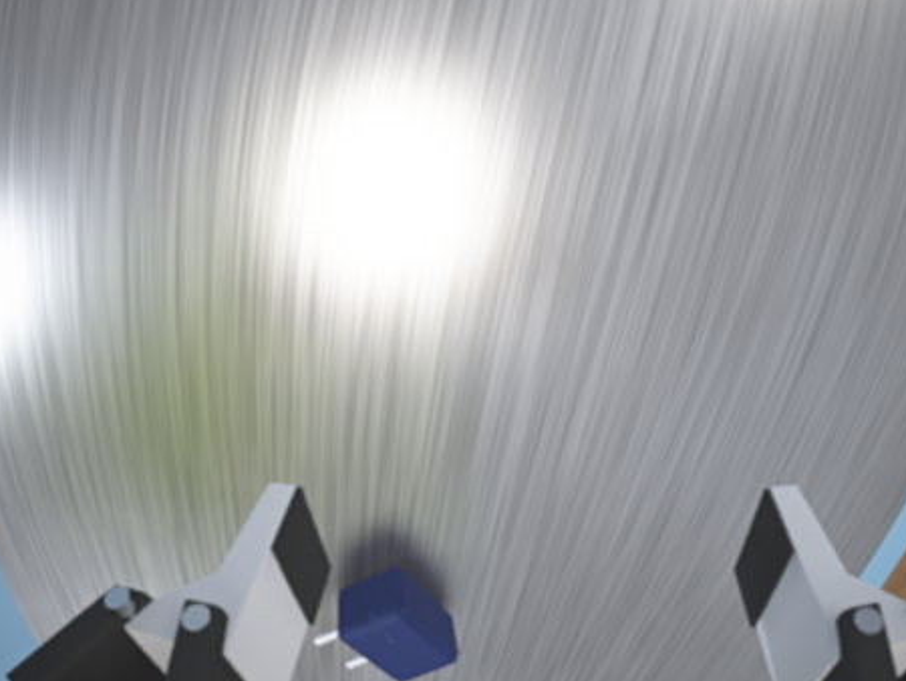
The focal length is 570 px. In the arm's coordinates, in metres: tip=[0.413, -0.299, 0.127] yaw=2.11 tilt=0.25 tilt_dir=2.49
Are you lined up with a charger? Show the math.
Charger: at (393, 627)
Going straight down, the gripper lands at: (475, 362)
Gap right in the picture ≈ -0.036 m
Gap up in the picture ≈ -0.081 m
Picture right, in the arm's axes = (cos(yaw), sin(yaw)) = (cos(2.11), sin(2.11)) = (-0.513, 0.858)
Picture up, in the arm's axes = (-sin(yaw), cos(yaw)) = (-0.858, -0.513)
Move = gap right * picture right + gap up * picture up = -0.036 * (-0.513, 0.858) + (-0.081) * (-0.858, -0.513) = (0.088, 0.011) m
New position = tip + move = (0.413, -0.299) + (0.088, 0.011) = (0.501, -0.288) m
Distance to move = sqrt(0.088^2 + 0.011^2) = 0.089 m
Lined up (within 0.02 m)? 0.089 >= 0.02, so no
